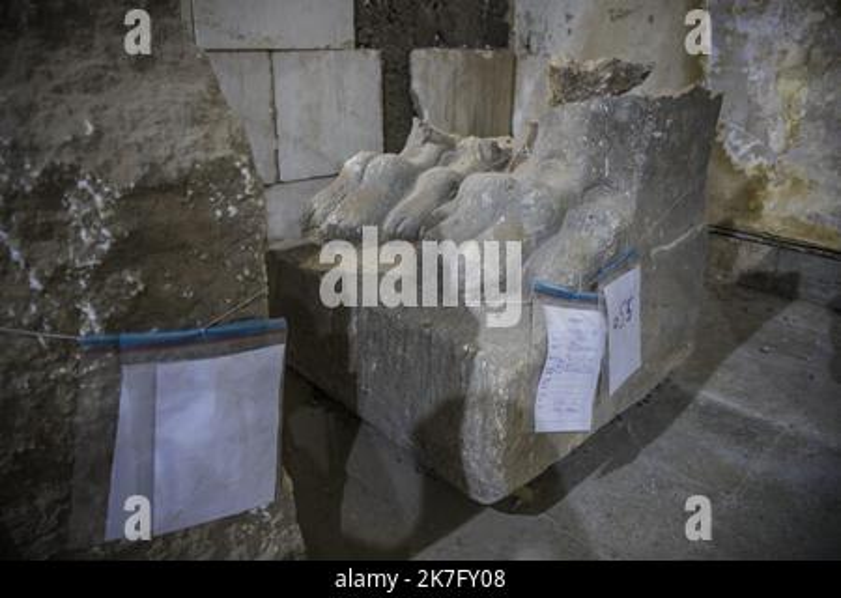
i need the depth for the blue tape strip at [184, 335]
Report lengths in m. Leave out the unit.
1.1
Quick one: is the stone block at [326, 109] under 0.2 meters wide? True or false?
false
Between the stone block at [326, 109] and the piece of broken stone, which is nearer the lens?
piece of broken stone
Please, the length of the blue tape strip at [184, 335], in m? Leave out the unit.
0.3
What is the distance between the camera and the handwritten note at [623, 329], in m? Leave out the unit.
1.6
